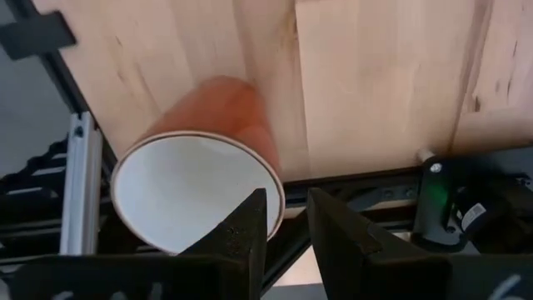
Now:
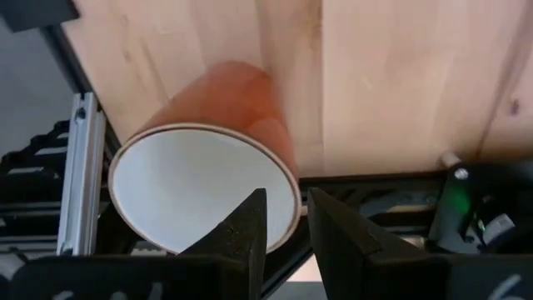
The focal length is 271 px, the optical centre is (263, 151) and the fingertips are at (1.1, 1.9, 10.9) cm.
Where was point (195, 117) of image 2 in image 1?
[188, 126]
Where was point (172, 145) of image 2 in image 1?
[169, 152]
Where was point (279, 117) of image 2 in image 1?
[264, 124]
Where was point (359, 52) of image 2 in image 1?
[333, 61]
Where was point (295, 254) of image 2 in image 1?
[283, 254]
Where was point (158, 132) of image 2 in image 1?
[155, 140]
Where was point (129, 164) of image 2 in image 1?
[130, 172]
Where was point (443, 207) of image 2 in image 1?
[423, 201]
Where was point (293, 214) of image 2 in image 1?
[278, 217]
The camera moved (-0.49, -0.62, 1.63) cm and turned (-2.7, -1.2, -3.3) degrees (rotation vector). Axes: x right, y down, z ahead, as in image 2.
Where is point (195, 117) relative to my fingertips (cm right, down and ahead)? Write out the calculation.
Same point in image 1: (188, 126)
Lens distortion: small
Corrected for the turn = (188, 126) rotated by (2.7, 1.2, 3.3) degrees = (196, 109)
Shift in y = 109 − 117 = -8 px, too small to triangulate
Depth ≈ 11.0 cm
Right of the camera = (x − centre x) × depth ÷ focal length = (195 − 263) × 11.0 ÷ 271 = -2.8 cm
Down from the camera = (y − centre y) × depth ÷ focal length = (117 − 151) × 11.0 ÷ 271 = -1.4 cm
Offset = (right, down, depth) − fingertips = (-2.8, -1.4, 11.0) − (1.1, 1.9, 10.9) = (-3.9, -3.3, 0.1) cm
Between the fingers? no
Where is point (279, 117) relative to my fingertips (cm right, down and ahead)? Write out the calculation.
Same point in image 1: (264, 124)
Lens distortion: small
Corrected for the turn = (264, 124) rotated by (2.7, 1.2, 3.3) degrees = (272, 111)
Shift in x = 272 − 279 = -7 px, too small to triangulate
Depth ≈ 15.8 cm
Right of the camera = (x − centre x) × depth ÷ focal length = (279 − 263) × 15.8 ÷ 271 = 0.9 cm
Down from the camera = (y − centre y) × depth ÷ focal length = (117 − 151) × 15.8 ÷ 271 = -2.0 cm
Offset = (right, down, depth) − fingertips = (0.9, -2.0, 15.8) − (1.1, 1.9, 10.9) = (-0.2, -3.9, 4.9) cm
Between the fingers? no
